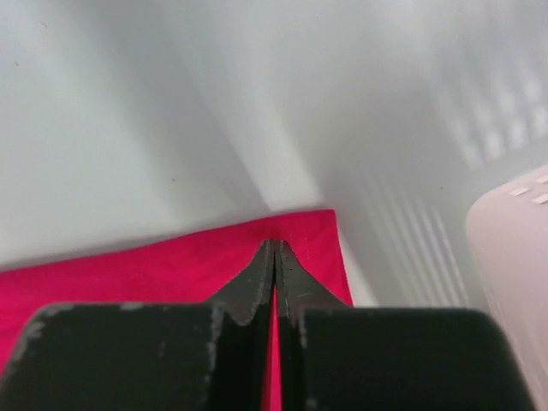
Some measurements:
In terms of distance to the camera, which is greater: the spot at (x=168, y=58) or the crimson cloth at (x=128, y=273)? The crimson cloth at (x=128, y=273).
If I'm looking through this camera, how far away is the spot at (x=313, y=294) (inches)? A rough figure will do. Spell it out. Three inches.
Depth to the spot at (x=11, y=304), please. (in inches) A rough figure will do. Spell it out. Seven inches.
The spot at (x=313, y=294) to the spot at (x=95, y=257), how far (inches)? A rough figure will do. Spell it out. Five inches.
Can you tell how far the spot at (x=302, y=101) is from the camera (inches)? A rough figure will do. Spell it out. Six inches.
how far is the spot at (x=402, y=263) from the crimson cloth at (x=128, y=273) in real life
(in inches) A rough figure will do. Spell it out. Five inches.
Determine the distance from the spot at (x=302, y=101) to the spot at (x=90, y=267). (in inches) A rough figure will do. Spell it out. Five inches.
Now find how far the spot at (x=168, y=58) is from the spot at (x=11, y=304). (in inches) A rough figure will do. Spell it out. Six inches.
